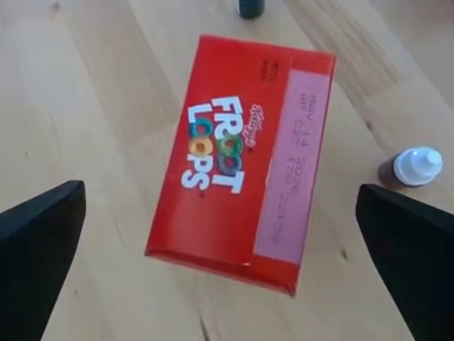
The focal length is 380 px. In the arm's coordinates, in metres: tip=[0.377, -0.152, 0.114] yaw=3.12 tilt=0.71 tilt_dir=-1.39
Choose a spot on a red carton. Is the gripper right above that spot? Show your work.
Red carton: pixel (231, 216)
Going straight down, the gripper lands at: (219, 198)
Error right in the image ≈ 0.004 m
Error up in the image ≈ -0.006 m
Image right, in the arm's axes = (cos(yaw), sin(yaw)) = (cos(3.12), sin(3.12)) = (-1.000, 0.022)
Image up, in the arm's axes = (-sin(yaw), cos(yaw)) = (-0.022, -1.000)
Move = error right * image right + error up * image up = 0.004 * (-1.000, 0.022) + (-0.006) * (-0.022, -1.000) = (-0.004, 0.006) m
Target = tip + move = (0.377, -0.152) + (-0.004, 0.006) = (0.373, -0.146) m
Distance to move = sqrt((-0.004)^2 + 0.006^2) = 0.007 m
Lined up (within 0.02 m)? 0.007 < 0.02, so yes
